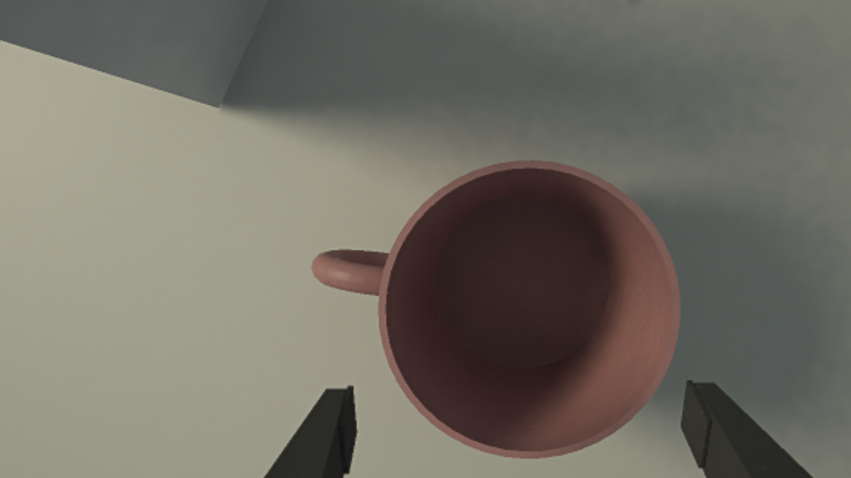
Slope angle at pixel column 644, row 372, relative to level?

86 deg.

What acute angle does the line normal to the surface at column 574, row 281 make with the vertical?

0 deg.

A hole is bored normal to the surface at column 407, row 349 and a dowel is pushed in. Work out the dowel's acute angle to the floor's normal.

86 deg.

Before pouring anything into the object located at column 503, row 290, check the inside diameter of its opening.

0.090 m.

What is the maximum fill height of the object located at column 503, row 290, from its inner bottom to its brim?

0.088 m.

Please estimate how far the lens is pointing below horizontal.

83 deg.

